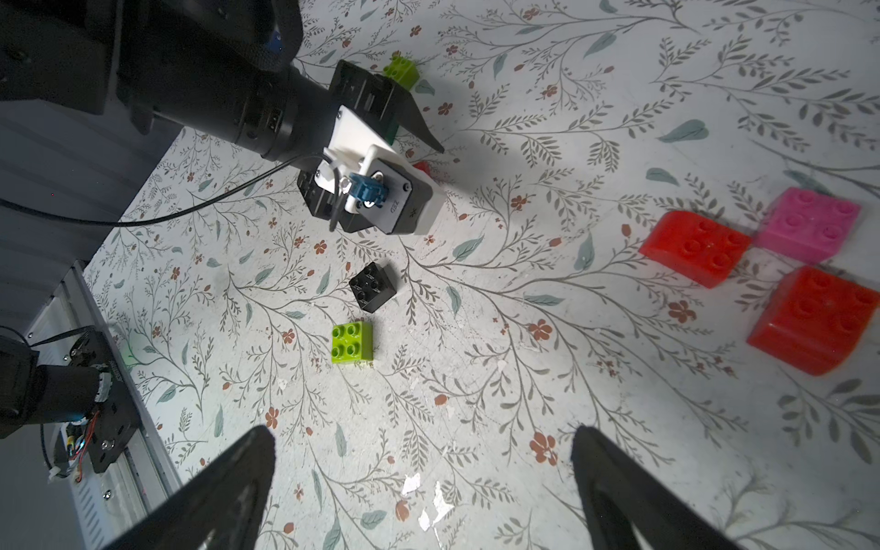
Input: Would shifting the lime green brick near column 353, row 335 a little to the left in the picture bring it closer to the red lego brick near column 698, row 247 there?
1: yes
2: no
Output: 2
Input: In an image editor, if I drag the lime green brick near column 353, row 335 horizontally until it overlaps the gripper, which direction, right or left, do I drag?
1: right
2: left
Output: 1
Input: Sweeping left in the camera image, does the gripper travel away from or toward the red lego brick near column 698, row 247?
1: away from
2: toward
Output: 1
